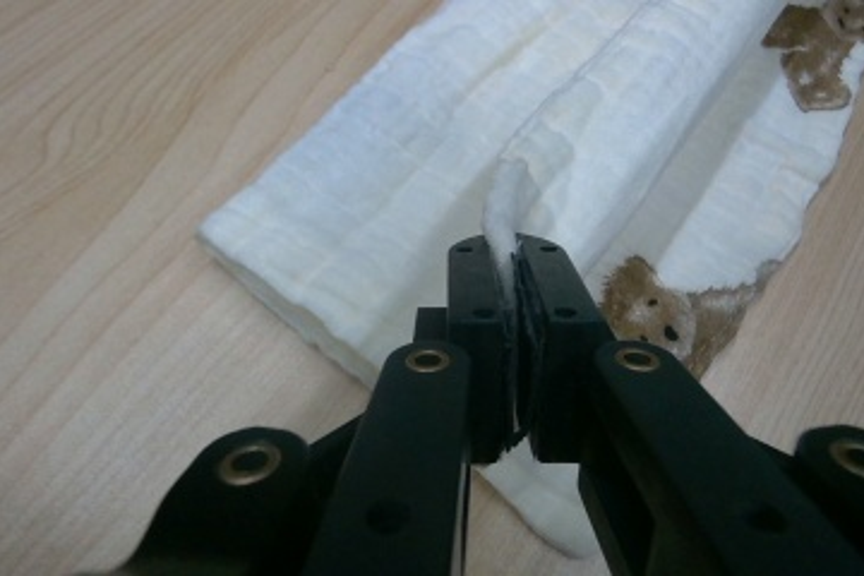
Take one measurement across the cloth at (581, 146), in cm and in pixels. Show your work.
Actual span ≈ 21.6 cm
Edge pixels: (207, 246), (787, 91)
Span in the image = √((787 - 207)² + (246 - 91)²) = 600 px
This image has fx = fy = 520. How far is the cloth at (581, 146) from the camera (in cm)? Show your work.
Distance from the camera = focal length × actual span / span in the image = 520 × 21.6 / 600 = 18.7 cm
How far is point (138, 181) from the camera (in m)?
0.163
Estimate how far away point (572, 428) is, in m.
0.083
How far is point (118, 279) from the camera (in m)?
0.149
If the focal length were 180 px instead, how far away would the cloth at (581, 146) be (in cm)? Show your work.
Distance from the camera = focal length × actual span / span in the image = 180 × 21.6 / 600 = 6.5 cm
